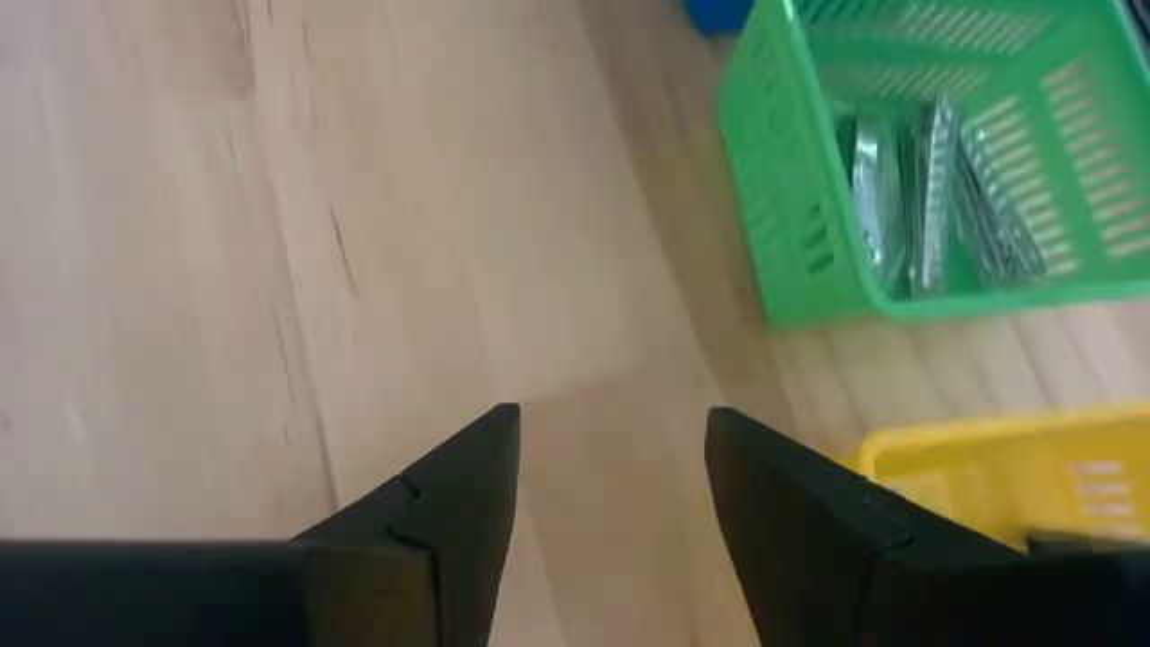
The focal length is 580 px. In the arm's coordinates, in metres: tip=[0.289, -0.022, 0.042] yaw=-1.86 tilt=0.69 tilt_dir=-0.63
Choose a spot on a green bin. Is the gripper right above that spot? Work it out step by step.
Green bin: pixel (1035, 63)
Spot straight below the gripper: (552, 449)
Offset right in the image ≈ 0.182 m
Offset up in the image ≈ 0.146 m
Image right, in the arm's axes = (cos(yaw), sin(yaw)) = (cos(-1.86), sin(-1.86)) = (-0.285, -0.958)
Image up, in the arm's axes = (-sin(yaw), cos(yaw)) = (0.958, -0.285)
Move = offset right × image right + offset up × image up = 0.182 × (-0.285, -0.958) + 0.146 × (0.958, -0.285) = (0.088, -0.216) m
New position = tip + move = (0.289, -0.022) + (0.088, -0.216) = (0.377, -0.238) m
Distance to move = √(0.088² + (-0.216)²) = 0.233 m
Lined up (within 0.02 m)? 0.233 ≥ 0.02, so no
